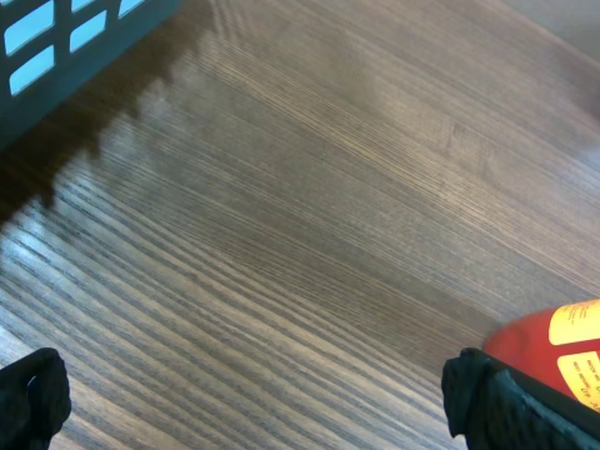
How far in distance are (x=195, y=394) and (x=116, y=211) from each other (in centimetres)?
9.8

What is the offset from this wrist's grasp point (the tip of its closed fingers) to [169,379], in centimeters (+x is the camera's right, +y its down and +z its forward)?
(-4.9, 3.5, 8.1)

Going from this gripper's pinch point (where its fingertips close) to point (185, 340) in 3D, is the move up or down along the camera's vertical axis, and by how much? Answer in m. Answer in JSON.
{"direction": "down", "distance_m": 0.020}

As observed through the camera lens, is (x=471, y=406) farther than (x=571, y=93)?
No

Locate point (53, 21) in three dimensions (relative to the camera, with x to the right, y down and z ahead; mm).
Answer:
(-100, -83, 155)

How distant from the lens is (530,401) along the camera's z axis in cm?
7.4

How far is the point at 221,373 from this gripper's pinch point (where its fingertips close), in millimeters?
102

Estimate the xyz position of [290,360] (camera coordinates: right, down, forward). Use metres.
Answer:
(-0.005, 0.068, 0.203)

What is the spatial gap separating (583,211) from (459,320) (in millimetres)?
199

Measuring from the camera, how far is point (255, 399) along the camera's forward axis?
7.38 inches

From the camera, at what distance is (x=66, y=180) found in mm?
198

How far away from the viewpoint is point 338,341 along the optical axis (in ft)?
0.72

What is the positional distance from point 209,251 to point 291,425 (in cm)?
9.4

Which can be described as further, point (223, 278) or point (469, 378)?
point (223, 278)

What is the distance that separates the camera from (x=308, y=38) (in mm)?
337

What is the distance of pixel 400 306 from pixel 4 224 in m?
0.21

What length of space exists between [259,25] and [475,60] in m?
0.24

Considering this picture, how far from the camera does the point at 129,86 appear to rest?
0.792 feet

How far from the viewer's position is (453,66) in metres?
0.41

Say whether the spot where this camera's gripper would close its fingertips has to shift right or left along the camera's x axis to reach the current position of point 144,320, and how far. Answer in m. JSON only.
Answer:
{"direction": "left", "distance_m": 0.063}

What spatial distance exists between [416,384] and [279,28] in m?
0.28

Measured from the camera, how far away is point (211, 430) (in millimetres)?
174

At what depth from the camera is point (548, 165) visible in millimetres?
387

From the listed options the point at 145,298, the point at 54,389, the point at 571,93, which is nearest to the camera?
the point at 54,389

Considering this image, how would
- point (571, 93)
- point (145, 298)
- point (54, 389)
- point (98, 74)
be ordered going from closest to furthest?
point (54, 389), point (145, 298), point (98, 74), point (571, 93)

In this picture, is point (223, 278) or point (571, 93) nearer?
point (223, 278)

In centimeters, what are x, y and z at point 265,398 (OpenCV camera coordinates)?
(-1.6, 8.2, 19.0)
